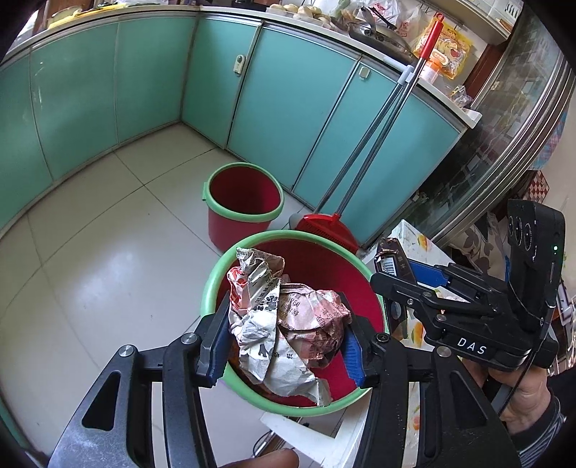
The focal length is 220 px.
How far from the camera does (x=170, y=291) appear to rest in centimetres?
64.4

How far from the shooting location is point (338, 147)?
2.599 feet

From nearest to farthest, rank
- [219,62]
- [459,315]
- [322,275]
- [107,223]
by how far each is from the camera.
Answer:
[459,315], [322,275], [107,223], [219,62]

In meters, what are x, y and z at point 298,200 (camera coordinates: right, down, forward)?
(0.074, -0.178, 1.074)

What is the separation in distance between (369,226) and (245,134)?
2.362ft

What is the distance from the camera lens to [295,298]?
87 mm

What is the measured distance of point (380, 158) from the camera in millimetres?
725

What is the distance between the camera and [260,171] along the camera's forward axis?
2.406ft

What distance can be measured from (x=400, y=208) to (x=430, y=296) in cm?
78.5

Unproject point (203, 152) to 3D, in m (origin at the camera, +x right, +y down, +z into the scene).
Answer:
(-0.436, -0.453, 1.080)

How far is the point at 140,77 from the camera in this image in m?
0.684

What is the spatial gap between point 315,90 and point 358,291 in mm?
726

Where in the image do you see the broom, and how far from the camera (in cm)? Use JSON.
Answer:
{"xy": [327, 230], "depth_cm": 80.5}

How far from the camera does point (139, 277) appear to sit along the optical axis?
0.626 m

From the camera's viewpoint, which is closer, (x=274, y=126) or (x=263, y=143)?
(x=274, y=126)

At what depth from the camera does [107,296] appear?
0.541m

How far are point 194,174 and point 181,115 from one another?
1.690 ft

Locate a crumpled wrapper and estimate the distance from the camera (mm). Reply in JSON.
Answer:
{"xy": [288, 324], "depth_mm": 79}

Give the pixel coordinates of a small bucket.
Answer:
(243, 208)

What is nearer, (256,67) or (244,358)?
(244,358)
